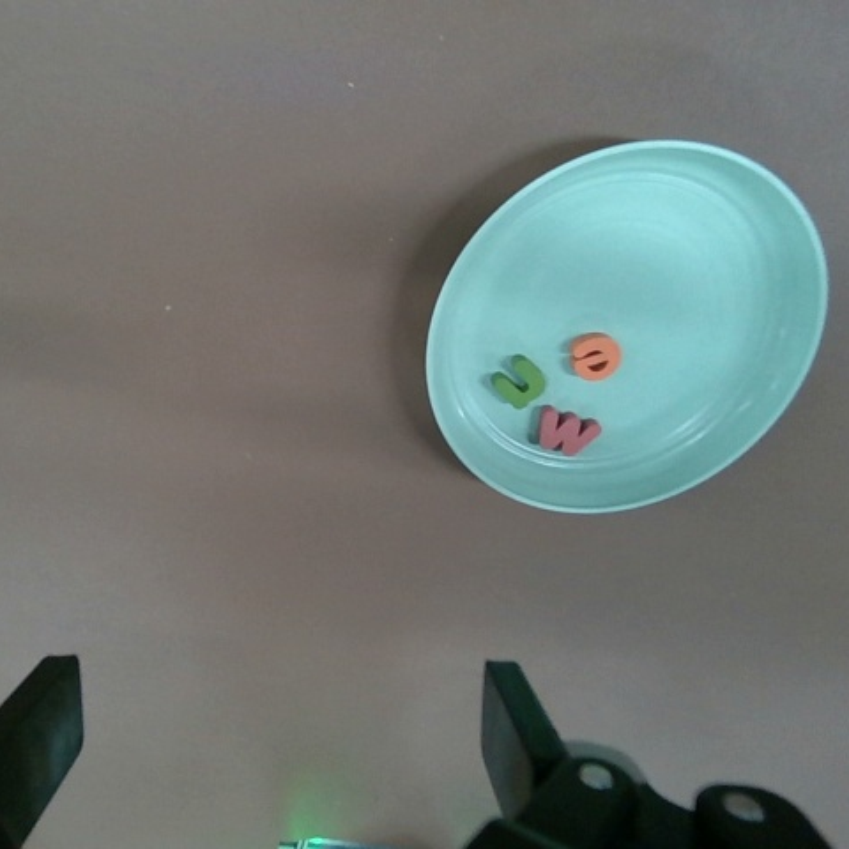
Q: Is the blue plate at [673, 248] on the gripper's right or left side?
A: right
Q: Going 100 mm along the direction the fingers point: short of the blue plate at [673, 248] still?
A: Yes
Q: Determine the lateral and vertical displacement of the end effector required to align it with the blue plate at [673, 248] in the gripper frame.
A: Right: 183 mm and up: 128 mm
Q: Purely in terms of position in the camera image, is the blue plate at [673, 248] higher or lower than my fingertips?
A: Higher
